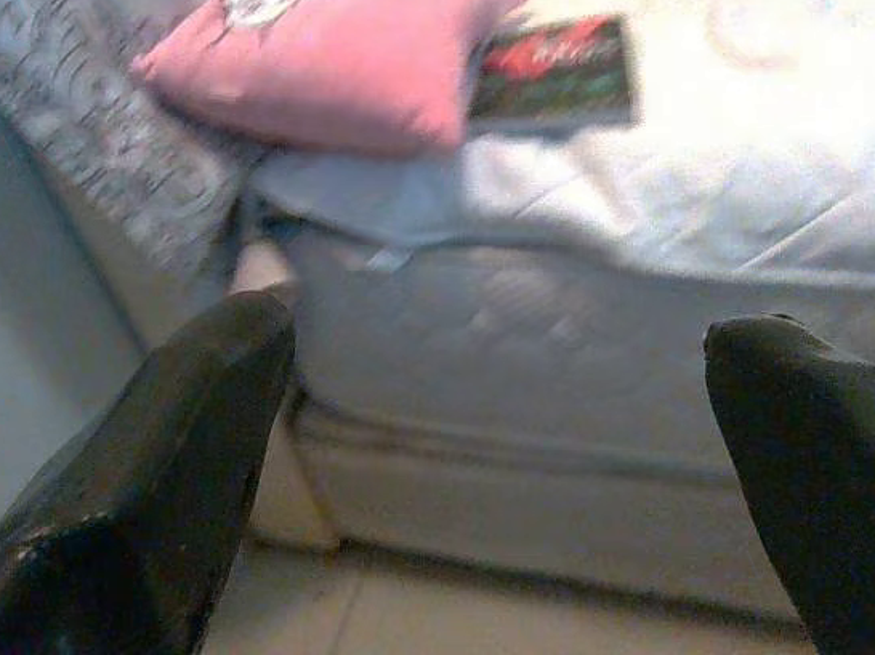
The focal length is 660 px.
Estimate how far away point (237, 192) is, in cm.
56.8
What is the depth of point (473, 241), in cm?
55.4
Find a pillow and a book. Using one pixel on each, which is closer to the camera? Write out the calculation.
Pillow: at (346, 39), depth ≈ 50.5 cm
Book: at (556, 69), depth ≈ 59.7 cm
Depths: 50.5 < 59.7
Closer: pillow
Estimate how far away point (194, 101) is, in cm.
52.7
